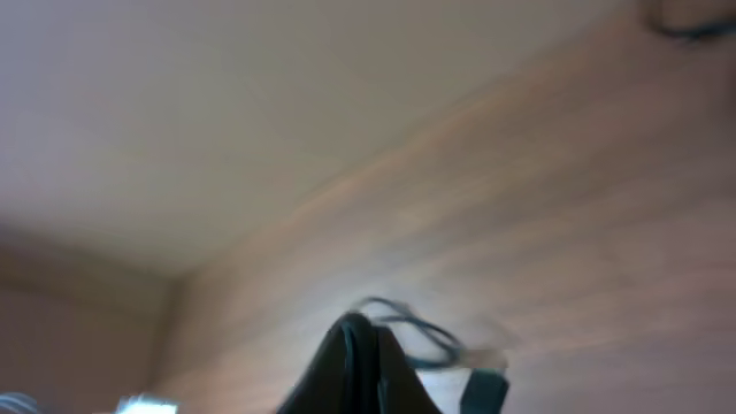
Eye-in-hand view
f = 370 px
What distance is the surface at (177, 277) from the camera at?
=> Around 100.9 cm
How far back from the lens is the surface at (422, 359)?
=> Around 45.4 cm
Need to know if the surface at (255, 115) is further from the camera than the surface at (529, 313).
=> Yep
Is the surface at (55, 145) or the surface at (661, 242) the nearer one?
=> The surface at (661, 242)
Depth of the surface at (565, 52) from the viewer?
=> Around 50.6 cm
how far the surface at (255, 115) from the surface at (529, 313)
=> Around 47.7 cm
